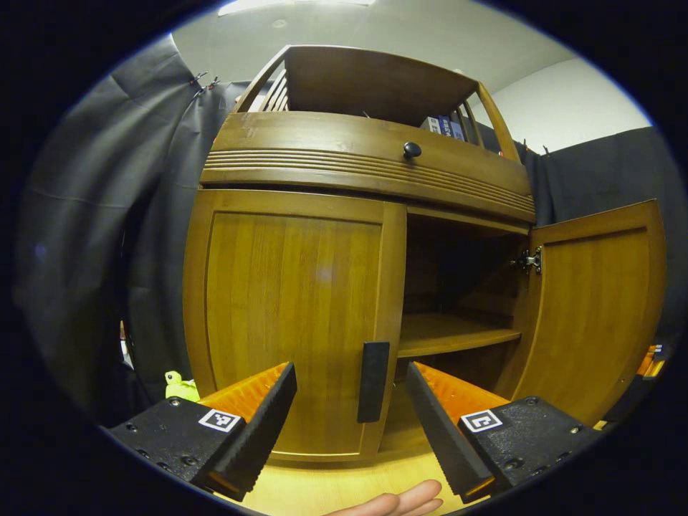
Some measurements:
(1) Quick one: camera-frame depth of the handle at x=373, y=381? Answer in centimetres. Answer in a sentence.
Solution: The camera sees the handle at x=373, y=381 at a depth of 22.7 cm.
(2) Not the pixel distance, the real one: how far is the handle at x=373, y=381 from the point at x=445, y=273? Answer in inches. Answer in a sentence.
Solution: In the real scene, the handle at x=373, y=381 and the point at x=445, y=273 are separated by 17.9 in, point to point.
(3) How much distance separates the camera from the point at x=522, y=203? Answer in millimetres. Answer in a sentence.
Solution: The point at x=522, y=203 has a depth from the camera of 292 mm.
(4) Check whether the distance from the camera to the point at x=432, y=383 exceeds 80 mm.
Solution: Yes
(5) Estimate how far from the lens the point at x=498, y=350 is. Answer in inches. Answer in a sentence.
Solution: The distance from the camera to the point at x=498, y=350 is 13.5 in.
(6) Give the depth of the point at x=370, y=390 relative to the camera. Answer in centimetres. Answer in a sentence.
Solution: The camera is separated from the point at x=370, y=390 by 22.4 cm.
